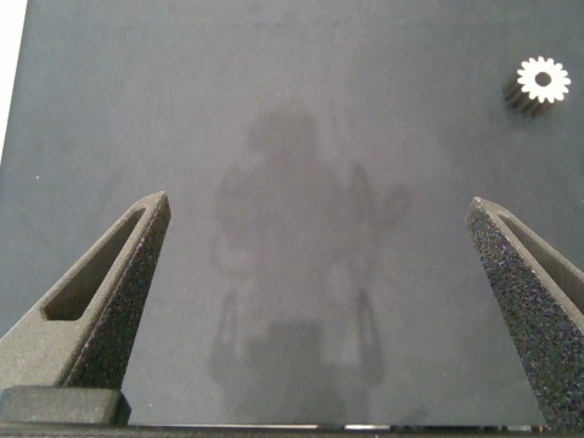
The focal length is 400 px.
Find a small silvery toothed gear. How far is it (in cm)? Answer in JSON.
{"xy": [535, 89], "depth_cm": 32.1}
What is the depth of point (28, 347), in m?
0.069
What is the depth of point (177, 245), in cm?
32.4
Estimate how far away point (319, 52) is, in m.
0.359
